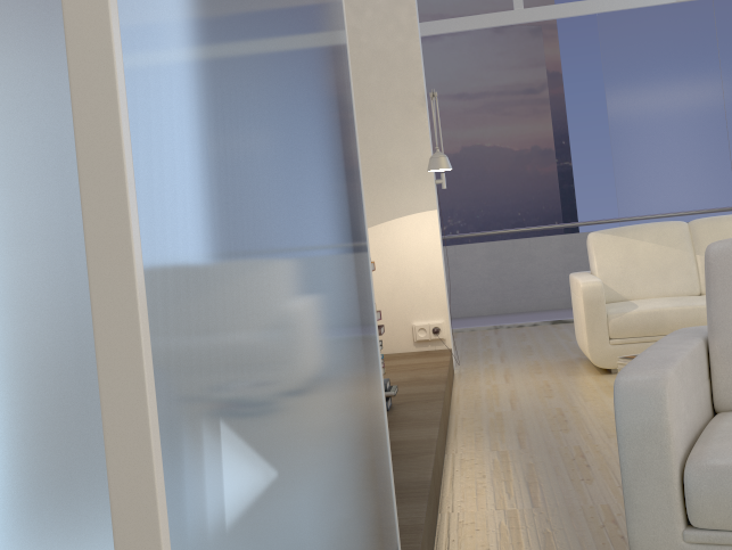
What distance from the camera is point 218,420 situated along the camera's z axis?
35.8 inches

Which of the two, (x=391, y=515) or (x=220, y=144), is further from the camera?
(x=391, y=515)

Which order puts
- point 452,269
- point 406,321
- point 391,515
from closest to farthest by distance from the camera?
point 391,515 → point 406,321 → point 452,269

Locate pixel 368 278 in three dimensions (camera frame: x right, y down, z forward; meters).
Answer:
(0.00, 0.01, 2.29)

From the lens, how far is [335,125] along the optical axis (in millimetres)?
1964

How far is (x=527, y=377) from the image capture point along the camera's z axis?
6.30m

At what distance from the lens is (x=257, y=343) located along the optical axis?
1099 millimetres

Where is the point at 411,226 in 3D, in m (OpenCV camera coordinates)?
(0.30, -0.33, 6.75)

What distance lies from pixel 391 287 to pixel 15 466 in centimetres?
606

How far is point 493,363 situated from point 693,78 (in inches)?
145

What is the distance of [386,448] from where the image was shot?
232 centimetres

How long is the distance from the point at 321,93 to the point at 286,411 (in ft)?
2.52

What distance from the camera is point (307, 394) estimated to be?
4.53ft

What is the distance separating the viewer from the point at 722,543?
2383 mm

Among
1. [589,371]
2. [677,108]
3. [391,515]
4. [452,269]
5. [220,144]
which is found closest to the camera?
[220,144]

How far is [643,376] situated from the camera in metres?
2.46

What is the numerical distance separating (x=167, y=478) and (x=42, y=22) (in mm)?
351

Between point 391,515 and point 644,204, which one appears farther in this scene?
point 644,204

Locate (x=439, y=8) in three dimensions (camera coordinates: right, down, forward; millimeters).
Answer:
(1142, -4111, 15469)

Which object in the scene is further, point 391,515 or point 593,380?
point 593,380

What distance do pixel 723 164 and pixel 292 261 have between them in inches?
331

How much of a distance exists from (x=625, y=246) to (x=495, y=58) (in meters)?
9.38

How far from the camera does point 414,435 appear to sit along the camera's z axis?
158 inches
